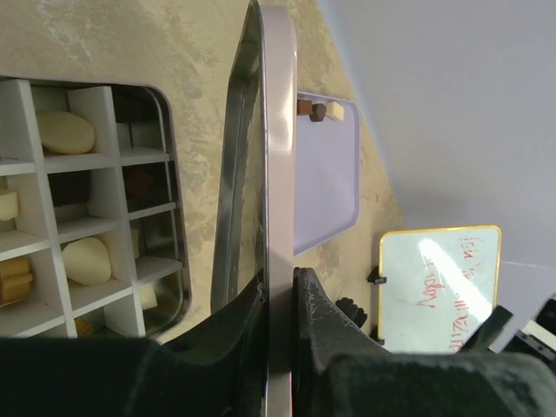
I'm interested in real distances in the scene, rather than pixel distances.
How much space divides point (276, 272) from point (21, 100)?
17.2cm

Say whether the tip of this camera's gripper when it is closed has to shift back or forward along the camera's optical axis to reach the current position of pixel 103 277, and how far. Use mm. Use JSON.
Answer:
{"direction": "forward", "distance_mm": 109}

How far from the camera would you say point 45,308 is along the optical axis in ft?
0.735

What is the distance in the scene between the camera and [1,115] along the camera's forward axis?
0.211 meters

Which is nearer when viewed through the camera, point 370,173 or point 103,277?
point 103,277

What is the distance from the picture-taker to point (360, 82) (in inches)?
25.79

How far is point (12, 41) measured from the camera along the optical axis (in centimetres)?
24.4

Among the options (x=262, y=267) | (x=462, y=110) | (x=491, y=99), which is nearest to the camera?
(x=262, y=267)

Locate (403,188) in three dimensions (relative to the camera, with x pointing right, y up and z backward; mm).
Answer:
(302, 49, -875)

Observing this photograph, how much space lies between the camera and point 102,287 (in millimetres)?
254

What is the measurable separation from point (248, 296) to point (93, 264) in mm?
177

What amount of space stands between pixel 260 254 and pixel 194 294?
280 mm

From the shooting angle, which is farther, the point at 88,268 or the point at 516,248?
the point at 516,248

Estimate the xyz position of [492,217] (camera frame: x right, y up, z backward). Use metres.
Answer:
(0.510, -0.022, -0.844)

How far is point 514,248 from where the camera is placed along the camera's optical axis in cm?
91.8

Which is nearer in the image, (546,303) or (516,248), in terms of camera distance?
(546,303)

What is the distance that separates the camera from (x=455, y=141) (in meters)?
0.687

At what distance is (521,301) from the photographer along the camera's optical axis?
94.1cm

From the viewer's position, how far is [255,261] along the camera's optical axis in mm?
138

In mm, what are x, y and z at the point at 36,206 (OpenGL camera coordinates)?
(-129, 1, -210)

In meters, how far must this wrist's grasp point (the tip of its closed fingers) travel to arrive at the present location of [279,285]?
0.035

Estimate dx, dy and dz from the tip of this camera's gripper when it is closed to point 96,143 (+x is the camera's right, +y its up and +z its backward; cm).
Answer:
(-11.7, 6.7, -9.4)

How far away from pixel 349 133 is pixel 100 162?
0.484 m

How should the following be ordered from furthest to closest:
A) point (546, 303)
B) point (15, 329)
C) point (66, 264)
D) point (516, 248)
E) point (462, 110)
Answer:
point (516, 248) → point (462, 110) → point (546, 303) → point (66, 264) → point (15, 329)

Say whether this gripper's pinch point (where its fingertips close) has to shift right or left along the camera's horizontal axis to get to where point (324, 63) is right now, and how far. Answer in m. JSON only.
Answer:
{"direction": "right", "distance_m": 0.067}

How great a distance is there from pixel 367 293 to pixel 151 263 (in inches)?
23.51

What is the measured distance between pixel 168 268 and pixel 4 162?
4.89 inches
